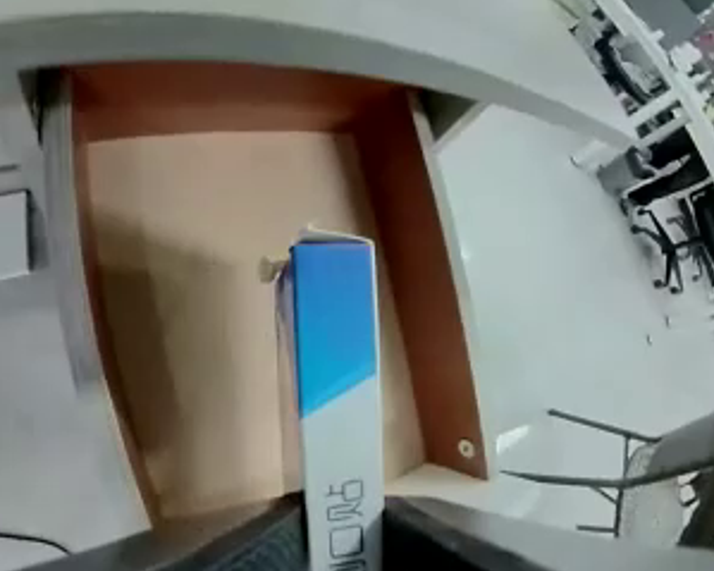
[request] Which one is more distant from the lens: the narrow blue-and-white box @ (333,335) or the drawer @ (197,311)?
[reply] the drawer
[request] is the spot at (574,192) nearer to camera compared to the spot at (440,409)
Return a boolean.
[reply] false
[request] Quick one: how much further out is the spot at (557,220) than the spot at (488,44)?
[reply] approximately 155.8 centimeters
